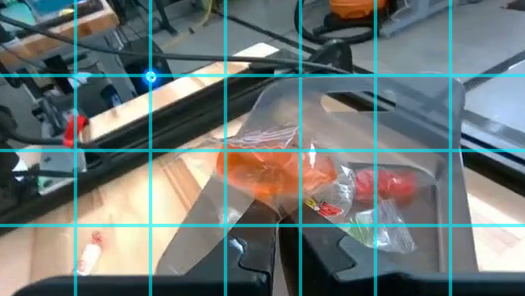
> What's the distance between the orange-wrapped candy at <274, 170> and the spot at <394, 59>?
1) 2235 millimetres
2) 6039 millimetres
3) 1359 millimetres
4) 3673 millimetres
1
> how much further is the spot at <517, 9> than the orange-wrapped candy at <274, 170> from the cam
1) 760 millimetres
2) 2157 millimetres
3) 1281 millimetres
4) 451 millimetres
2
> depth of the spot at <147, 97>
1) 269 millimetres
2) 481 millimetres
2
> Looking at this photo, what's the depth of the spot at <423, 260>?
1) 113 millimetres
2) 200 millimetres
2
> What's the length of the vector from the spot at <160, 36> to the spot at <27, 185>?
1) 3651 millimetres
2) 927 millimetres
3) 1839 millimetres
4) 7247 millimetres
1
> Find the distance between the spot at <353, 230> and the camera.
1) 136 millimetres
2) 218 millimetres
2
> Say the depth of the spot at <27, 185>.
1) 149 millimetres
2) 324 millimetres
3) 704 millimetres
2
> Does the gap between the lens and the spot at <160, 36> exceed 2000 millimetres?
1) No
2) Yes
2
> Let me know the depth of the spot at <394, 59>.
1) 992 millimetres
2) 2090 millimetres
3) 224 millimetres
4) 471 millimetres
2
